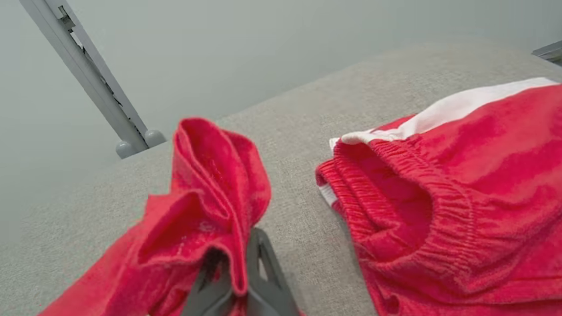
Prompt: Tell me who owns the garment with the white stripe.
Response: Can't tell from the photo

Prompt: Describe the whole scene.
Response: A dark gripper at the bottom is at a bunched piece of red fabric. To the right, a red garment with a white stripe and a gathered, ribbed edge lies on a grey surface. A plain pale wall and a metal bar are in the background.

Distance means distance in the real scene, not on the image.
Prompt: need distance point (x=412, y=216) to point (x=520, y=14)
Response: About 0.788 m apart.

Prompt: Please compute the straight-line distance between the red cloth @ (x=213, y=170) and the elastic waistband @ (x=454, y=219).
Response: Straight line: 0.095 m.

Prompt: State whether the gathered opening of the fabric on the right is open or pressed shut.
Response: Open

Prompt: Let me know the depth of the elastic waistband @ (x=454, y=219).
Response: Somewhere near 0.136 m.

